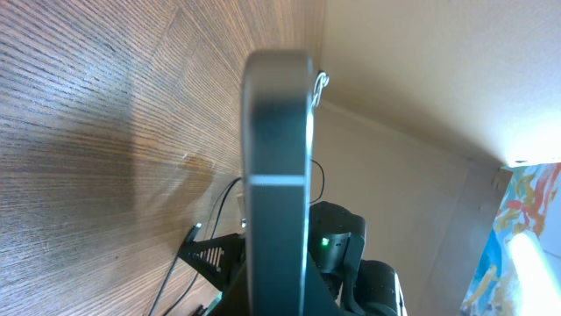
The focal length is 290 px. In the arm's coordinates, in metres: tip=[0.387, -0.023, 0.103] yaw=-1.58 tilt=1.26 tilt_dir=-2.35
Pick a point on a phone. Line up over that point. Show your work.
Phone: at (276, 175)
Where the gripper would land: (4, 125)
Offset right in the image ≈ 0.011 m
Offset up in the image ≈ 0.051 m, after correcting for the viewing angle (in raw pixels, the point is below the landing spot)
Image right, in the arm's axes = (cos(yaw), sin(yaw)) = (cos(-1.58), sin(-1.58)) = (-0.009, -1.000)
Image up, in the arm's axes = (-sin(yaw), cos(yaw)) = (1.000, -0.009)
Move = offset right * image right + offset up * image up = 0.011 * (-0.009, -1.000) + 0.051 * (1.000, -0.009) = (0.051, -0.011) m
New position = tip + move = (0.387, -0.023) + (0.051, -0.011) = (0.438, -0.034) m
Distance to move = sqrt(0.051^2 + (-0.011)^2) = 0.052 m
Lined up before the move (within 0.02 m)? 0.052 >= 0.02, so no
